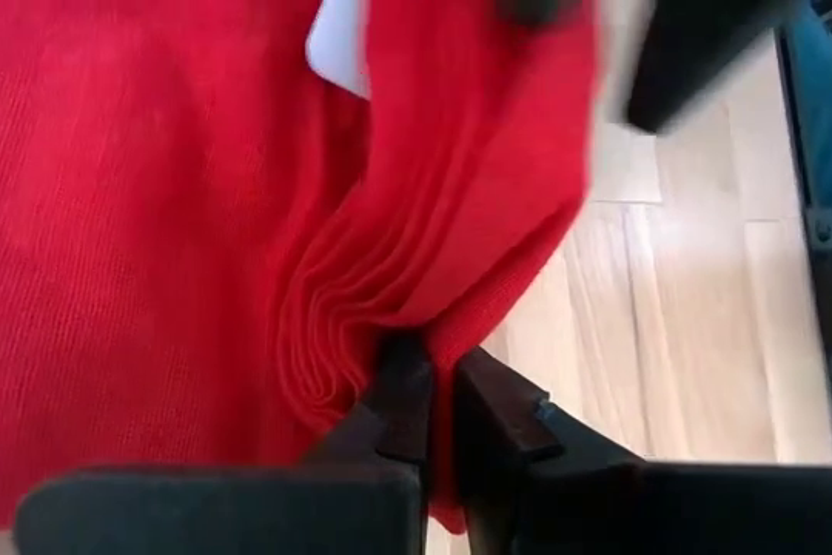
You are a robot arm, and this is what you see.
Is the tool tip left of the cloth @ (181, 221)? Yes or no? No
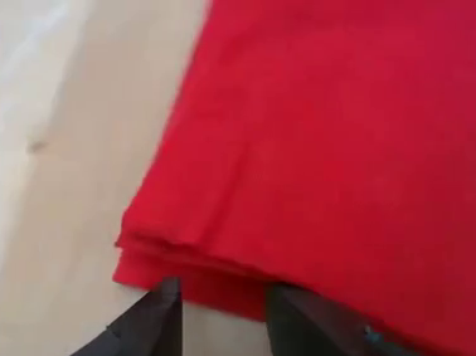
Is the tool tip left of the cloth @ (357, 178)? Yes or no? Yes
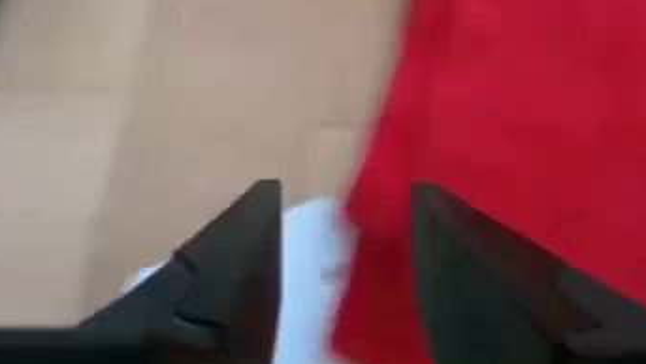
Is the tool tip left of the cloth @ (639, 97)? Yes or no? Yes
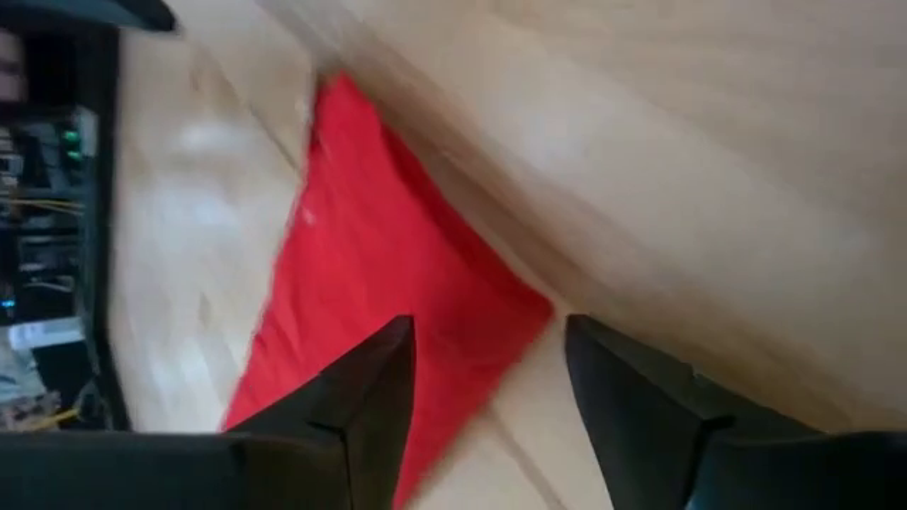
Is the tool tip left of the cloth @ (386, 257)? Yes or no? No
